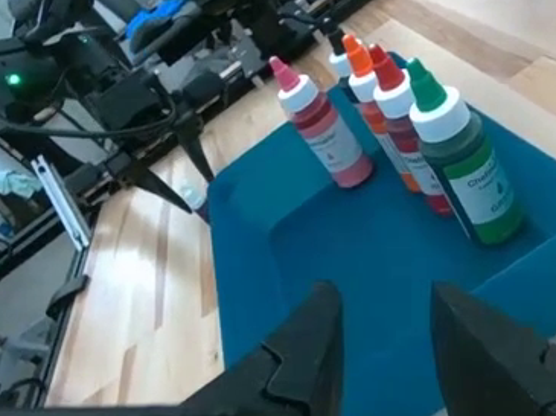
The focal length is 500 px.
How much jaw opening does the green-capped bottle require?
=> 32 mm
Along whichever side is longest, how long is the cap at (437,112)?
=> 41 mm
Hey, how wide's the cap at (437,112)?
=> 23 mm
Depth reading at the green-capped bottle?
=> 242 mm
